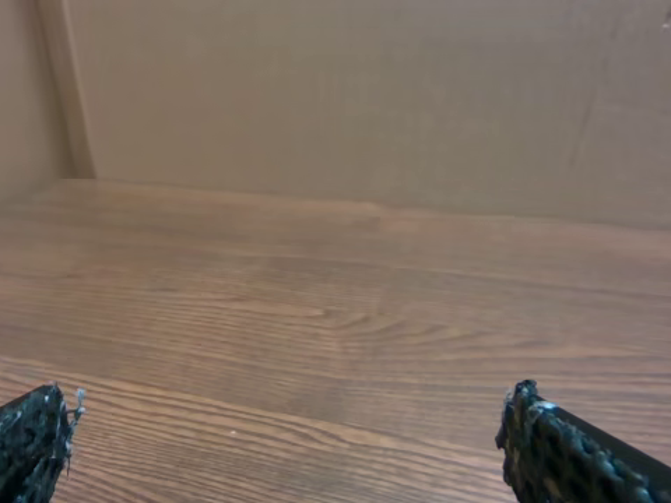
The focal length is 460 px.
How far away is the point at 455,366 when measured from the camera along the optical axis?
0.356m

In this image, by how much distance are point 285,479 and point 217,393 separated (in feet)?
0.280

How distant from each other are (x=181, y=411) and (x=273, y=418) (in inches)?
2.54

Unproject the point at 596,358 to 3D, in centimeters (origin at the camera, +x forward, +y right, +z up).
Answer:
(37.2, 20.2, -8.3)

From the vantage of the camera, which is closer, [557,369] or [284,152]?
[557,369]

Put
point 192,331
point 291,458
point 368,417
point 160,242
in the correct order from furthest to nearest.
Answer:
point 160,242 > point 192,331 > point 368,417 > point 291,458

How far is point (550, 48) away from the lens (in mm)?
513

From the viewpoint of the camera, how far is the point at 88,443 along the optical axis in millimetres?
279

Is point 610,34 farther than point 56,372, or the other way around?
point 610,34

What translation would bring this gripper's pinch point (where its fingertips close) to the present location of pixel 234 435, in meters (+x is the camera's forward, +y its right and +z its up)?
(0.197, -0.057, -0.087)

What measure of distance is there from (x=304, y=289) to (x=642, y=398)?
0.900ft

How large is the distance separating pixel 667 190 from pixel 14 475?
2.196ft

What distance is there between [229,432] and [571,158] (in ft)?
1.628

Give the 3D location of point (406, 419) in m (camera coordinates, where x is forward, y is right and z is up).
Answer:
(0.310, 0.047, -0.113)

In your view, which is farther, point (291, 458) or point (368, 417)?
point (368, 417)

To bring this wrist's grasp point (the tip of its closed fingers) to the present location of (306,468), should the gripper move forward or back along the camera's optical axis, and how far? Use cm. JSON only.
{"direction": "forward", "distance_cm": 17.9}

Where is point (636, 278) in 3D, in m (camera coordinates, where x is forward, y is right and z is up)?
(0.475, 0.296, -0.027)

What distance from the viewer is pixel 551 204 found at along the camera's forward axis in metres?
0.593

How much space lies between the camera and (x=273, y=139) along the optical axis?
0.608 metres

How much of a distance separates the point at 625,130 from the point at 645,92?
4.1cm

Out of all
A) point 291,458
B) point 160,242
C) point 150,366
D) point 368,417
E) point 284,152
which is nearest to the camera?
point 291,458

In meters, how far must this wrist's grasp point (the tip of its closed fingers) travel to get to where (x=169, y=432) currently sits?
0.235

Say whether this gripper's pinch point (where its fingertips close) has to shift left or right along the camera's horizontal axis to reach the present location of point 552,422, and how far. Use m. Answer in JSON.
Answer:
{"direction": "right", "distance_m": 0.049}

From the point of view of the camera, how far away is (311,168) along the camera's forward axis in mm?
621

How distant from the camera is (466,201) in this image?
0.608m

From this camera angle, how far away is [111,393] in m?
0.315

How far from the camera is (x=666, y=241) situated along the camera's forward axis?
0.548m
